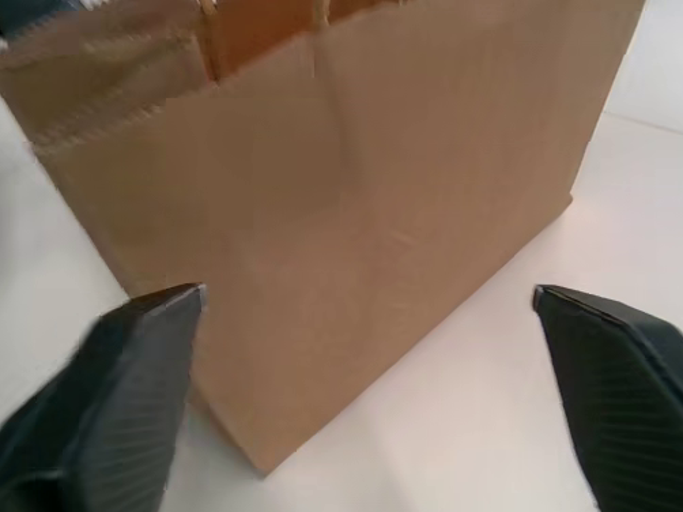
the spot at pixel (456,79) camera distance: 146 mm
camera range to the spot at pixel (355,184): 140 mm
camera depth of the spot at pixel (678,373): 66 mm
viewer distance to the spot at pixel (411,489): 194 mm
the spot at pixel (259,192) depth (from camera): 119 mm
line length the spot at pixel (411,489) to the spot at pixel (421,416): 28 mm
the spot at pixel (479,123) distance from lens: 165 mm
